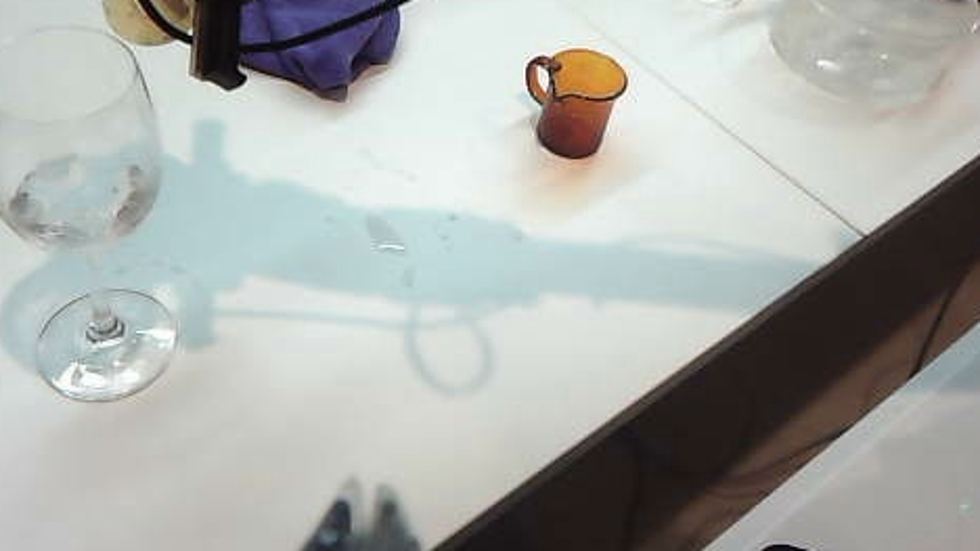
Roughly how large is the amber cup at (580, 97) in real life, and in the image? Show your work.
True size ≈ 7.8 cm
Opposite edges: (570, 51), (592, 154)
Apparent size = √((592 - 570)² + (154 - 51)²) = 105 px
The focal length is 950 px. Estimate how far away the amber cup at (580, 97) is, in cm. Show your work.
Distance from the camera = focal length · true size / apparent size = 950 · 7.8 / 105 = 70.6 cm
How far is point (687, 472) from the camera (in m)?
1.320
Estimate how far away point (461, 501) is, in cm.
51.0
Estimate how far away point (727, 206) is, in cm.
69.9
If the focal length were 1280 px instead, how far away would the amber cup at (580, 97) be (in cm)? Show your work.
Distance from the camera = focal length · true size / apparent size = 1280 · 7.8 / 105 = 95.1 cm
